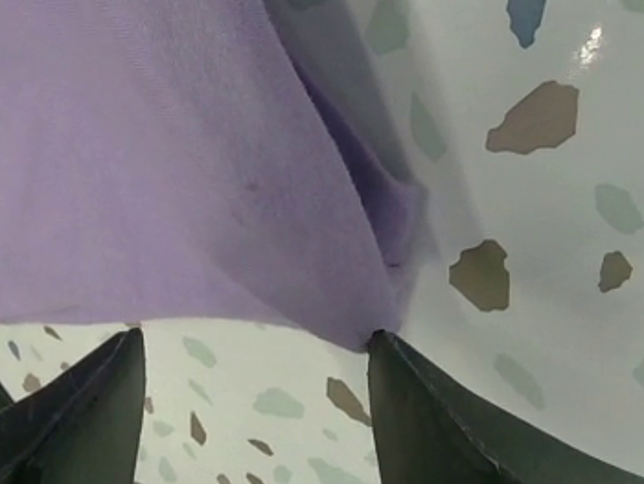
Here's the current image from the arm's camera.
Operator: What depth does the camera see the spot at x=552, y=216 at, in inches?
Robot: 6.0in
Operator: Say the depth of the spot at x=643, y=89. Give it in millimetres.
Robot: 132mm
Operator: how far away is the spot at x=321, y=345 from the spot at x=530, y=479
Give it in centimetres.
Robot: 13.8cm
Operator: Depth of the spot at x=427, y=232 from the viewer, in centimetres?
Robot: 17.1cm
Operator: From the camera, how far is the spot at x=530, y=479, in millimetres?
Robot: 76mm
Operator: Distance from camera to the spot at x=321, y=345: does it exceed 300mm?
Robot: no
